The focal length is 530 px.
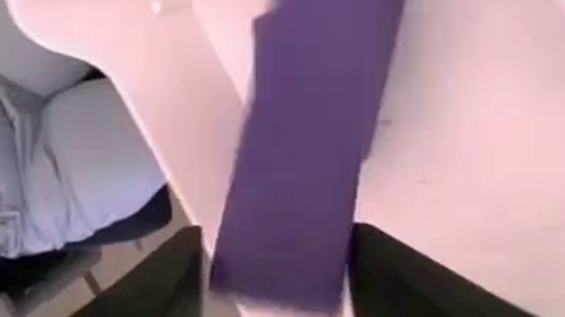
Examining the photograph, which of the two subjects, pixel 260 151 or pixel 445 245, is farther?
pixel 445 245

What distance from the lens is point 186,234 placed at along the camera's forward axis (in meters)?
0.098

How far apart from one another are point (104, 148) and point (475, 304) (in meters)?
0.677

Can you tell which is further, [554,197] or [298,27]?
[554,197]

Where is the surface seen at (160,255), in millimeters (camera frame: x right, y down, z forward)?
(-20, 16, 86)

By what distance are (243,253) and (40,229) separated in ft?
2.224

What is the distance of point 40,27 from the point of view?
0.549 feet

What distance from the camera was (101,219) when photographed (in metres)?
0.736

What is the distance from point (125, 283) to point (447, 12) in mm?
141

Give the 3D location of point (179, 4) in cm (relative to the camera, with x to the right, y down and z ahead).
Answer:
(-4.3, -6.4, 21.6)

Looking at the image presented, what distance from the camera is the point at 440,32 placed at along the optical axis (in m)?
0.179

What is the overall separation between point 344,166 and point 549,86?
0.311ft

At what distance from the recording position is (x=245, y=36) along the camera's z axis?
0.216m

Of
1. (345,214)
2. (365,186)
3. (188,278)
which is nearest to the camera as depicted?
(188,278)

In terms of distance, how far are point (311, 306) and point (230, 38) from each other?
145 millimetres

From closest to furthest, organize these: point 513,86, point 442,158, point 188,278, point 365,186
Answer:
point 188,278 < point 513,86 < point 442,158 < point 365,186

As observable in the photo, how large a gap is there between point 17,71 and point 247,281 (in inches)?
27.00

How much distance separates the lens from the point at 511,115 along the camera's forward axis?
0.586 ft

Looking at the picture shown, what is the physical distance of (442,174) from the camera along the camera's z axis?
0.199m

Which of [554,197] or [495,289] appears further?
[495,289]

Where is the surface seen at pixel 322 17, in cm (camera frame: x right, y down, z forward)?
(0.8, -3.1, 11.8)

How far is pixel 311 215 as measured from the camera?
0.105m

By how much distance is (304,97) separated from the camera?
112 mm
